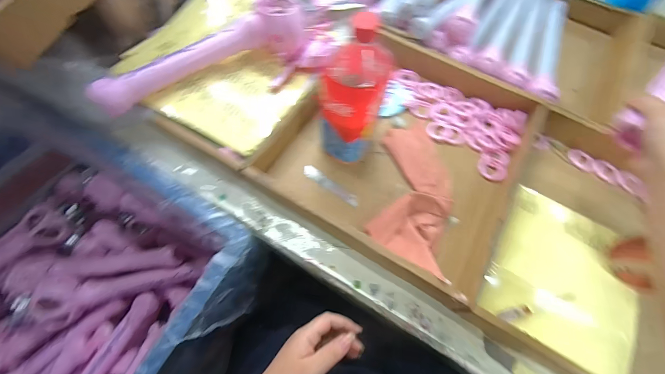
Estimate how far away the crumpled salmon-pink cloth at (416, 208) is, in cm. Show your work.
Edges: (420, 123), (415, 264)
Real size: about 21.5 cm
Apparent size = sqrt((420 - 415)^2 + (264 - 123)^2) = 141 px
Focal length: about 290 px
Depth = focal length * real size / apparent size = 290 * 21.5 / 141 = 44.2 cm
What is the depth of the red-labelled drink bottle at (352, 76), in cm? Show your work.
Edges: (377, 15), (328, 154)
Real size: about 19.7 cm
Apparent size = sqrt((377 - 328)^2 + (154 - 15)^2) = 147 px
Depth = focal length * real size / apparent size = 290 * 19.7 / 147 = 38.9 cm
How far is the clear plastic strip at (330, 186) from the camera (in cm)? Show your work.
Edges: (303, 166), (358, 203)
Real size: about 10.4 cm
Apparent size = sqrt((358 - 303)^2 + (203 - 166)^2) = 66 px
Depth = focal length * real size / apparent size = 290 * 10.4 / 66 = 45.7 cm
